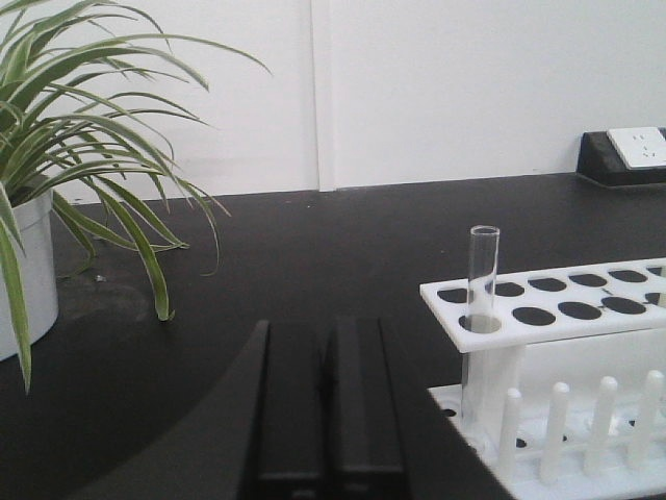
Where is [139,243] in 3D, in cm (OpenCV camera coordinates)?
(-18.7, 1.5, 52.8)

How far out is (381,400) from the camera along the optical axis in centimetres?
8.4

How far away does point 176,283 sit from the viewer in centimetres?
56.0

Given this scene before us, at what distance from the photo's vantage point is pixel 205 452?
6.9 centimetres

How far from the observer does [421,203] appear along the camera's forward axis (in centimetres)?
77.3

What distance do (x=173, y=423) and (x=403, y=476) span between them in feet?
1.099

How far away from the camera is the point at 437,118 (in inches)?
33.09

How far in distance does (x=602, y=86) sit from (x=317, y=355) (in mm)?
917

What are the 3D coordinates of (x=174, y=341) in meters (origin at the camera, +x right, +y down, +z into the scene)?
(-0.132, 0.100, 0.459)

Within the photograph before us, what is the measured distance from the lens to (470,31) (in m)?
0.796

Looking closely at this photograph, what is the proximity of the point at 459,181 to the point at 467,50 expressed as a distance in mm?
209

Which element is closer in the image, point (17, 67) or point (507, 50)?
point (17, 67)

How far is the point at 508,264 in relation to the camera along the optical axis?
57.9cm

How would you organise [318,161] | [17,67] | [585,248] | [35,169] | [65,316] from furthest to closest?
[318,161] → [585,248] → [65,316] → [35,169] → [17,67]

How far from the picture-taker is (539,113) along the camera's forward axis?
856 millimetres

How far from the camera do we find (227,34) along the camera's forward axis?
759 mm

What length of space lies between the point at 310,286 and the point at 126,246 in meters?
0.240

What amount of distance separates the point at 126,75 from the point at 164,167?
14.54 inches

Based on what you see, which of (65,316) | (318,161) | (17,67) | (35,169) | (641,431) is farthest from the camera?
(318,161)

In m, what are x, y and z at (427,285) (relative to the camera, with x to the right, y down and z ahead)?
(0.070, 0.038, 0.342)

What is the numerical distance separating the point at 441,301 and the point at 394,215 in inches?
16.46

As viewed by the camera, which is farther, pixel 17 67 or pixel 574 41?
pixel 574 41
